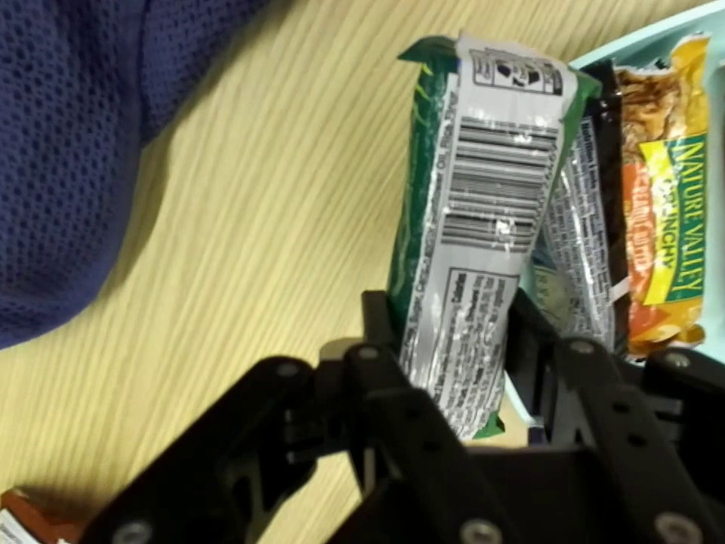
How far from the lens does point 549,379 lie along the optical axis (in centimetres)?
12.8

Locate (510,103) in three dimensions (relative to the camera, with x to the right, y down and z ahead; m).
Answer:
(0.034, -0.039, 0.129)

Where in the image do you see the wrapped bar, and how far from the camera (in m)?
[482, 218], 0.139 m

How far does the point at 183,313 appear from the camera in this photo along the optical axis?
0.275 metres

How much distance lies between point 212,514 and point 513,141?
10.2 centimetres

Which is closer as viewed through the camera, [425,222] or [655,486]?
[655,486]

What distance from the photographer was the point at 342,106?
240mm

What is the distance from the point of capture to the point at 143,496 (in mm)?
84

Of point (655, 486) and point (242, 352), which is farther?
point (242, 352)

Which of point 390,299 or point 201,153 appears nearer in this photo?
point 390,299

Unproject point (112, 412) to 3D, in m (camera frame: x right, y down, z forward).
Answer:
(-0.136, 0.076, 0.296)

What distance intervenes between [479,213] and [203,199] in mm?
158

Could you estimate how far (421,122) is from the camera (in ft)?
0.440

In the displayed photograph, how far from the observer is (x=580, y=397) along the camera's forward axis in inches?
3.97

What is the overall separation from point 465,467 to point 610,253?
159mm

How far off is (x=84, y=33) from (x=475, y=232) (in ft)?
0.565

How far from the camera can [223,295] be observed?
0.271m

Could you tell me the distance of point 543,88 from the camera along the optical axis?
128 millimetres
